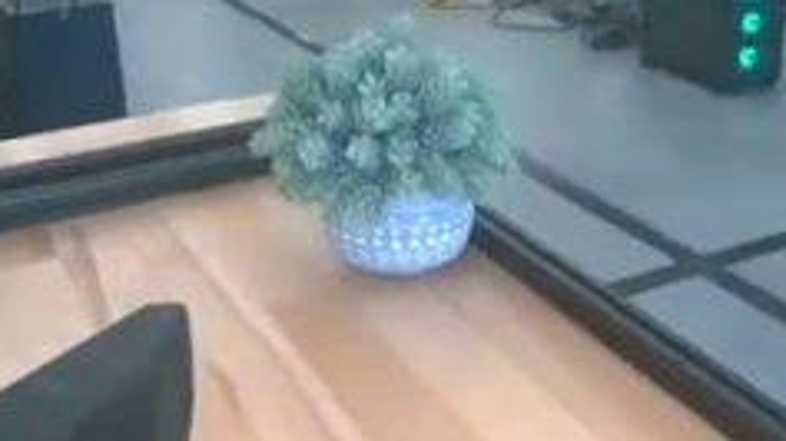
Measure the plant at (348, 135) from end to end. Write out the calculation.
Physical size ≈ 13.2 cm
Endpoints: (273, 158), (489, 93)
Apparent size = √((489 − 273)² + (158 − 93)²) = 226 px
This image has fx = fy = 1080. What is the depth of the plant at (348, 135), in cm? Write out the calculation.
Depth = focal length × physical size / apparent size = 1080 × 13.2 / 226 = 63.1 cm
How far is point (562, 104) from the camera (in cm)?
354.9
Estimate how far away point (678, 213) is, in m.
2.771
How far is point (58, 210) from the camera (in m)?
0.759
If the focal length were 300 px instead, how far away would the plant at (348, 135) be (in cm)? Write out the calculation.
Depth = focal length × physical size / apparent size = 300 × 13.2 / 226 = 17.5 cm
